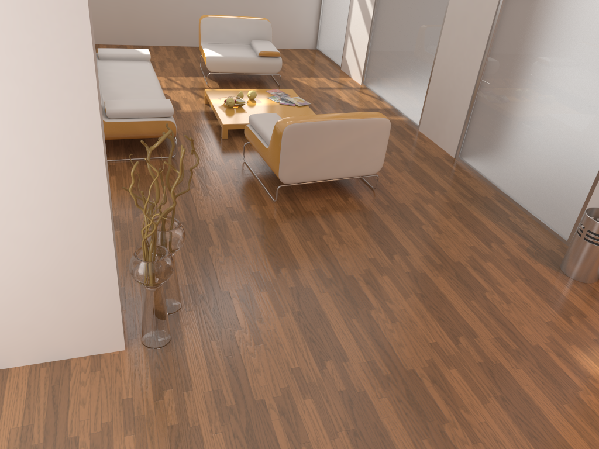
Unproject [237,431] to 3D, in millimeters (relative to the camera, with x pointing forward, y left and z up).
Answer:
(2254, 271, -901)

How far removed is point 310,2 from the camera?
7.86 m

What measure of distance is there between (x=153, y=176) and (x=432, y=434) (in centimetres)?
169

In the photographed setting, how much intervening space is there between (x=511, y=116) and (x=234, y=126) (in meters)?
2.44

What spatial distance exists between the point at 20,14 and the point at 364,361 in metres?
2.11

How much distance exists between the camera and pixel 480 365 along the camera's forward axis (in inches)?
108

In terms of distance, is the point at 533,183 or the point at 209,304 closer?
the point at 209,304

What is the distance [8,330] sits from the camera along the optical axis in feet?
7.57

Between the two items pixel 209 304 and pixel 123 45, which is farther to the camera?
pixel 123 45

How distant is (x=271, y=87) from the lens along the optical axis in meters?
6.39

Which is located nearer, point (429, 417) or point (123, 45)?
point (429, 417)

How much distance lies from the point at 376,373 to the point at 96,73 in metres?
1.87

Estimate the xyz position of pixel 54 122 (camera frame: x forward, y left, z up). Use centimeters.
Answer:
(190, 90, 37)

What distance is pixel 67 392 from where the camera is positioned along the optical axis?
7.67ft

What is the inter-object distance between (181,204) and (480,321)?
2.20 m

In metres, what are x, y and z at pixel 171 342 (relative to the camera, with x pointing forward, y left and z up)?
(2.66, 0.66, -0.60)

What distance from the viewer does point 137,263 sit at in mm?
2329

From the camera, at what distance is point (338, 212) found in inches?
156

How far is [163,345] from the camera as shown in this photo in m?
2.61

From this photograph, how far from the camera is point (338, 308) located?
119 inches

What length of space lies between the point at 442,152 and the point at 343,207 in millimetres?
1681

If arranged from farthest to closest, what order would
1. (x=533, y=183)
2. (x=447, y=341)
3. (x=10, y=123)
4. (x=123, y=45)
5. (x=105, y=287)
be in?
(x=123, y=45) > (x=533, y=183) > (x=447, y=341) > (x=105, y=287) > (x=10, y=123)

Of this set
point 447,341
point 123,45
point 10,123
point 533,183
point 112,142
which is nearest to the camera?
point 10,123
